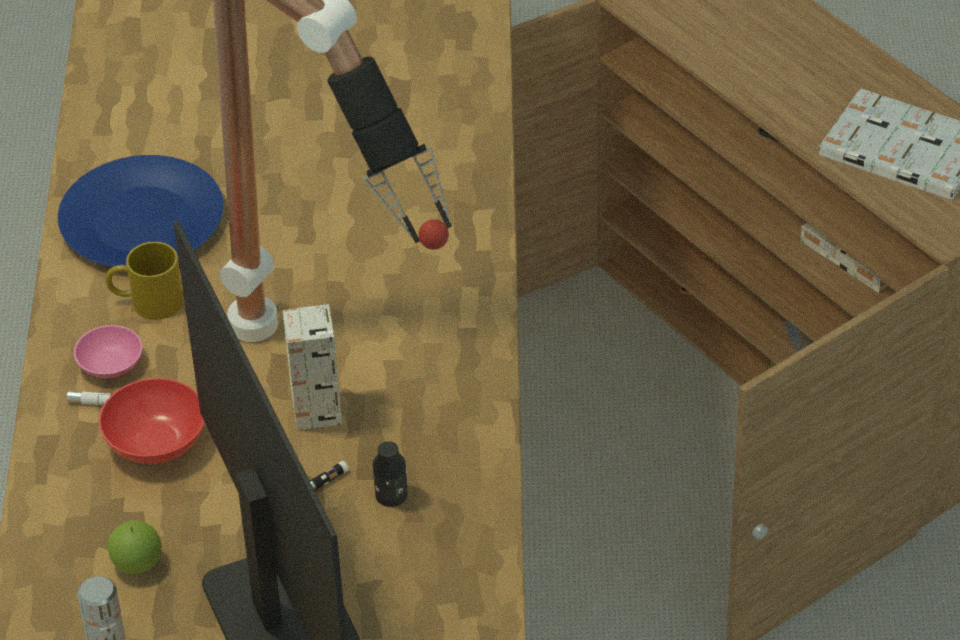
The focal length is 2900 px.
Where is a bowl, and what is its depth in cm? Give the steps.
Pixel: (108, 351)
Edge pixels: (74, 351), (141, 351)
Size in pixels = 141 - 74 = 67 px
Actual size ~ 10.1 cm
Depth = focal length * actual size / size in pixels = 2900 * 10.1 / 67 = 437.2 cm
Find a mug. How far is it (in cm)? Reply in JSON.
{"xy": [151, 280], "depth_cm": 440.5}
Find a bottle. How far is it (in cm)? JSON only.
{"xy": [390, 475], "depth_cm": 413.3}
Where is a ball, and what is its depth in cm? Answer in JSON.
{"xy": [433, 234], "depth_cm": 403.8}
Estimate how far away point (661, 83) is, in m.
5.226
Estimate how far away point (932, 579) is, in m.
5.081
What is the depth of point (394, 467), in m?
4.132
